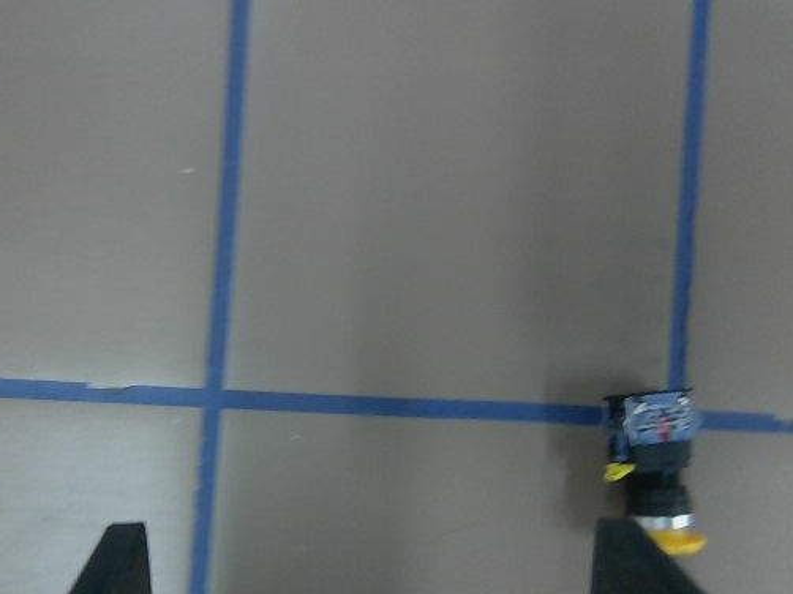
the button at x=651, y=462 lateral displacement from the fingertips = right by 0.147 m
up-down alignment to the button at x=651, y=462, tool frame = down by 0.049 m
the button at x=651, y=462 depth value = 0.358 m
